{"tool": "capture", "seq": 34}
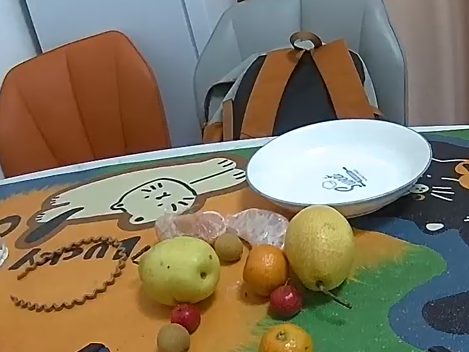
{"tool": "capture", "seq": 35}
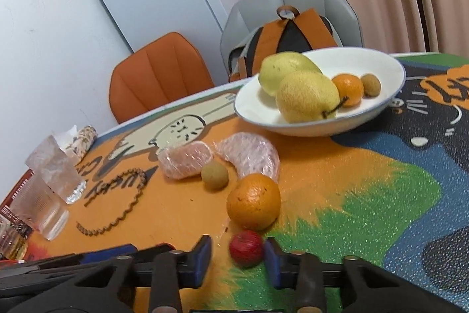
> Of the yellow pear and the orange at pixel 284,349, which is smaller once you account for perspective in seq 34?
The orange
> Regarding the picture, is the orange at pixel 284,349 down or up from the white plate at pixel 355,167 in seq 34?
Down
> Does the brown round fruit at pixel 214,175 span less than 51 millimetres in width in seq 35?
Yes
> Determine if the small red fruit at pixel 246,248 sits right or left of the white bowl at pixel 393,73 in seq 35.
Left
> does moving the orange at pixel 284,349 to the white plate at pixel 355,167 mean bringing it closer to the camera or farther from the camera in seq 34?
Farther
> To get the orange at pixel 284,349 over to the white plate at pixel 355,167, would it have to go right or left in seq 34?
Right
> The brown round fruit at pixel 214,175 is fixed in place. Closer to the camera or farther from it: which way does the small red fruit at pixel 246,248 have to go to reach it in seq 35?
Farther
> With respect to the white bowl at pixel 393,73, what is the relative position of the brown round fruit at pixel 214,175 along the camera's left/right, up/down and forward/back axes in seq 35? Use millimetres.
193 millimetres left, 113 millimetres down, 24 millimetres forward
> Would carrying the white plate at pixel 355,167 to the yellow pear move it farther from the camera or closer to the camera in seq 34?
Closer
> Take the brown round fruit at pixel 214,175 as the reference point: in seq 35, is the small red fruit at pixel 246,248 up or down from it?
Down
